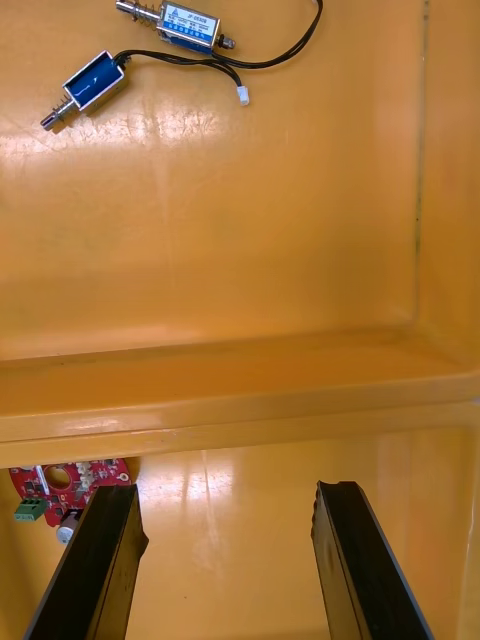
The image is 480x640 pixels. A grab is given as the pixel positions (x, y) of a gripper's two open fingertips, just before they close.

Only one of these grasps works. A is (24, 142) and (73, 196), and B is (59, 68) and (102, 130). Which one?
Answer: B

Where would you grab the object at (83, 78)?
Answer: [[70, 59], [115, 122]]

